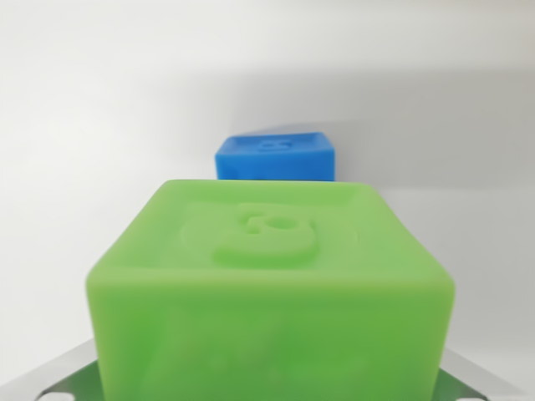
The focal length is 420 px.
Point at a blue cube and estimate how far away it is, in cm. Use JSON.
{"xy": [292, 156], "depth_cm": 19.1}
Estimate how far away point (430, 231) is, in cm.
25.3
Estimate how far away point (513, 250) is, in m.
0.256
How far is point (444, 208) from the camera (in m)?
0.249
